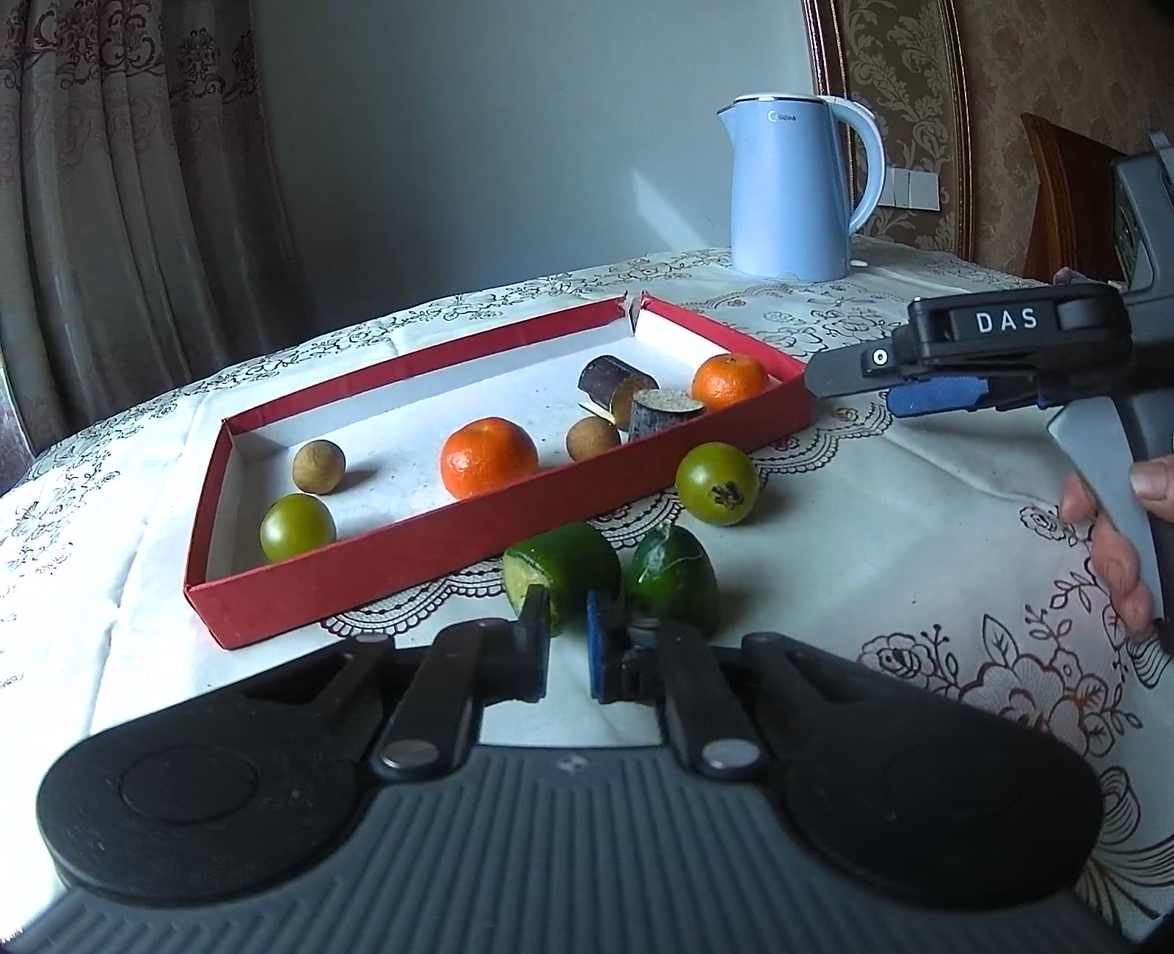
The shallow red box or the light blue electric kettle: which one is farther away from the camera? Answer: light blue electric kettle
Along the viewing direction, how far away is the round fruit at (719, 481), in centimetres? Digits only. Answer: 20.7
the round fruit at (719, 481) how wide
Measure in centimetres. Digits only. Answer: 3.4
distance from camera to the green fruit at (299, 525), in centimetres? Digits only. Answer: 20.6
